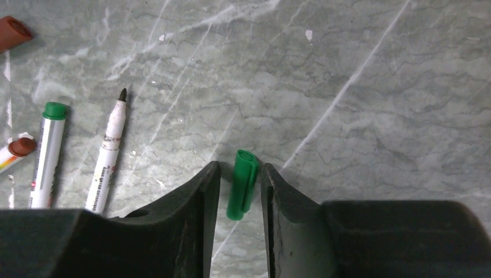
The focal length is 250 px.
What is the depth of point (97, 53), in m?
0.138
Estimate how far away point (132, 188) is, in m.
0.159
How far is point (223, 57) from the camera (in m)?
0.137
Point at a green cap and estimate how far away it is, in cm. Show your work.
Position in the image: (246, 167)
Edges: (237, 220), (249, 152)
Size in pixels = sqrt((249 - 237)^2 + (220 - 152)^2) = 69 px
Actual size ≈ 4.3 cm
Depth = focal length * actual size / size in pixels = 250 * 4.3 / 69 = 15.6 cm
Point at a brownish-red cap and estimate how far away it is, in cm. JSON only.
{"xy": [22, 147], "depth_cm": 14.5}
